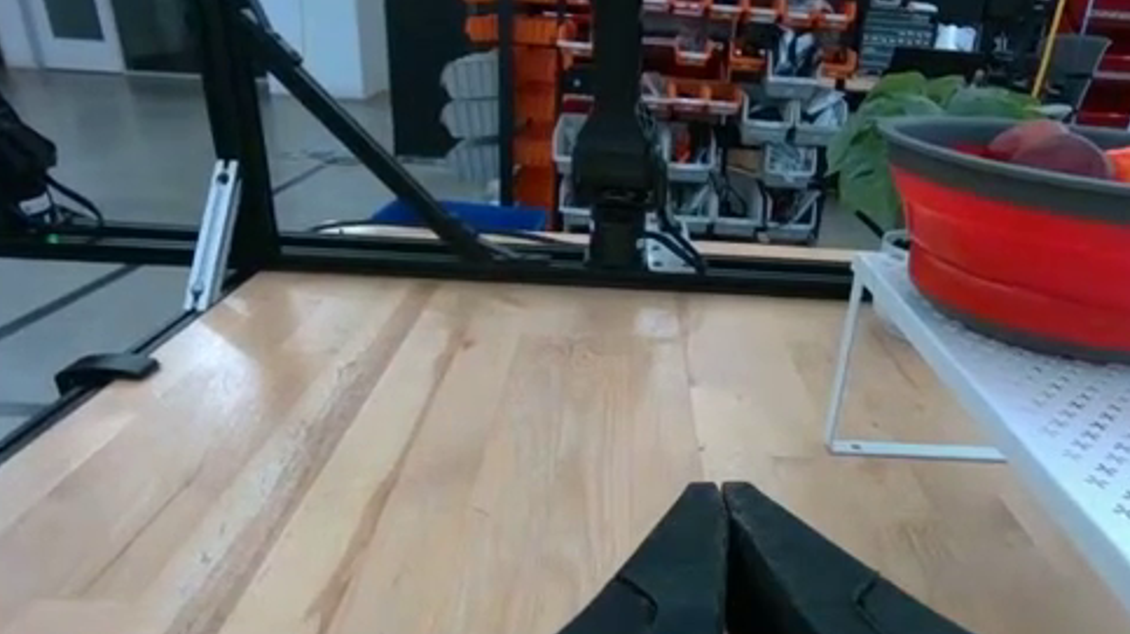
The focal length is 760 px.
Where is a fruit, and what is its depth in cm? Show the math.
Location: (1068, 155)
Edge pixels: (1023, 145), (1106, 159)
Size in pixels = √((1106 - 1023)² + (159 - 145)²) = 84 px
True size ≈ 3.6 cm
Distance = focal length × true size / size in pixels = 760 × 3.6 / 84 = 32.6 cm
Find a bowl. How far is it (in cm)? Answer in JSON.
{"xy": [1093, 270], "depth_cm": 29.3}
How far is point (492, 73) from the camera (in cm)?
273.1
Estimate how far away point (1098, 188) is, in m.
0.269
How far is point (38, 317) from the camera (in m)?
2.595
